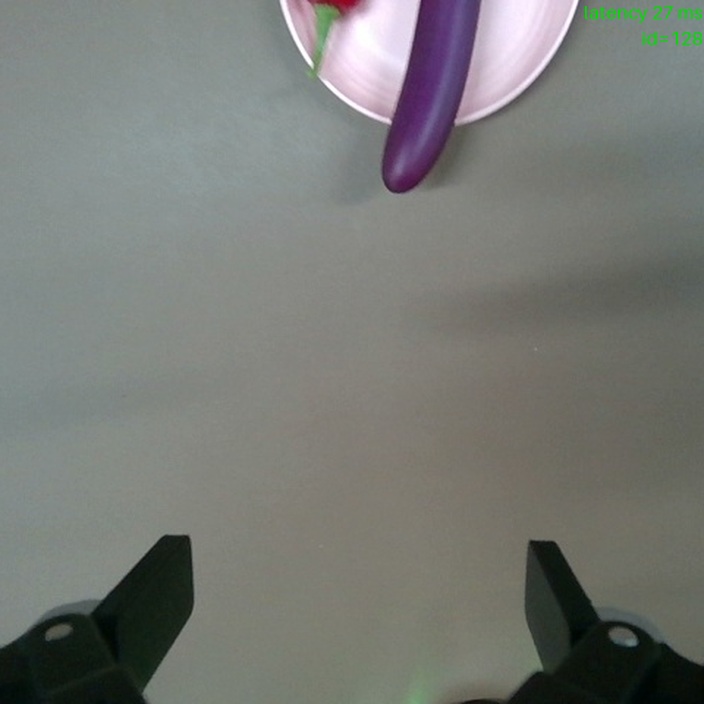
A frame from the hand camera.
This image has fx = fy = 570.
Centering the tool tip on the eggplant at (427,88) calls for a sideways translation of 0.03 m right.
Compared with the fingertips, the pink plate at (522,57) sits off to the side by 0.10 m right.
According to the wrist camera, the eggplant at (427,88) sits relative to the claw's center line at 0.21 m up.
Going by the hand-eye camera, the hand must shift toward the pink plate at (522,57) up.
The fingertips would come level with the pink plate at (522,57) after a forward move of 0.24 m.
